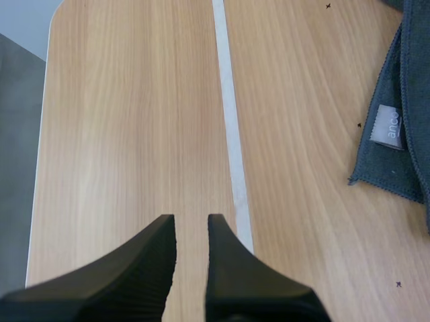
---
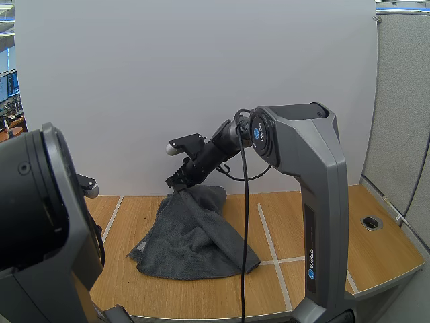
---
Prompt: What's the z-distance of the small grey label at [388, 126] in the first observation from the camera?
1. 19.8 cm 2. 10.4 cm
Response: 1.

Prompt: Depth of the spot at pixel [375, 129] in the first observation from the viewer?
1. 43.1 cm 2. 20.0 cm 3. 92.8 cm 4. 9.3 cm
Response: 2.

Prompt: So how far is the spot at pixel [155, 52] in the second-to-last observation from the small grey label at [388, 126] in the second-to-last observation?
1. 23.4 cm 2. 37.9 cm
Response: 1.

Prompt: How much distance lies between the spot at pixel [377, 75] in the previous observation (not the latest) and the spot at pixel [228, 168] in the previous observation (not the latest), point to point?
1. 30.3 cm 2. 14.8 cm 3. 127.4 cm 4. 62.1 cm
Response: 2.

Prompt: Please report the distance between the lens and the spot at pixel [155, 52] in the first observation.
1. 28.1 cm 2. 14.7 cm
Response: 1.

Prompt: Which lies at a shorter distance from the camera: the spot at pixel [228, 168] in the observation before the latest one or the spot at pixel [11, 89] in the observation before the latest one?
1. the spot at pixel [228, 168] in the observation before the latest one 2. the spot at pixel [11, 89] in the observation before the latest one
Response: 1.

